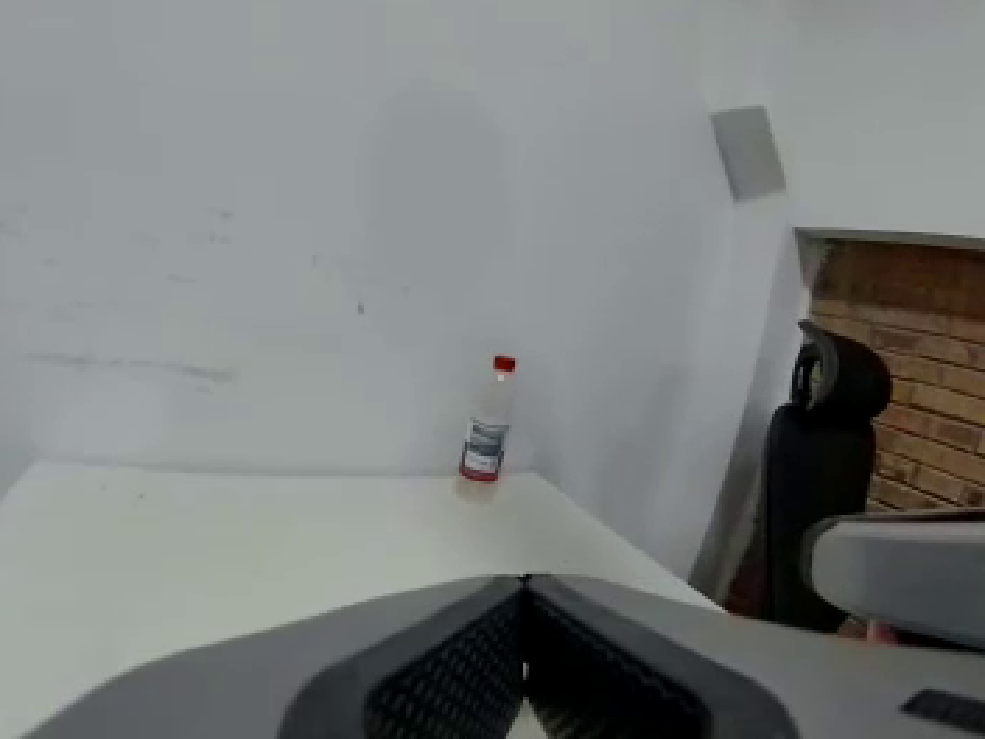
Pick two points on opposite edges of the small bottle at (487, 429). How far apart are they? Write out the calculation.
Actual size ≈ 19.5 cm
Edges: (477, 479), (504, 356)
Size in pixels = √((504 − 477)² + (479 − 356)²) = 126 px
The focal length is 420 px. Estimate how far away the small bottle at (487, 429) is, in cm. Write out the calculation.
Distance from the camera = focal length × actual size ÷ size in pixels = 420 × 19.5 ÷ 126 = 65.0 cm
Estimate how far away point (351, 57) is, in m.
0.50
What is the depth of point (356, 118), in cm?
53.3
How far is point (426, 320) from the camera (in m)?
0.66
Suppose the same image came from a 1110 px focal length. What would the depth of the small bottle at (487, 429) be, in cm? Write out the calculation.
Distance from the camera = focal length × actual size ÷ size in pixels = 1110 × 19.5 ÷ 126 = 171.8 cm
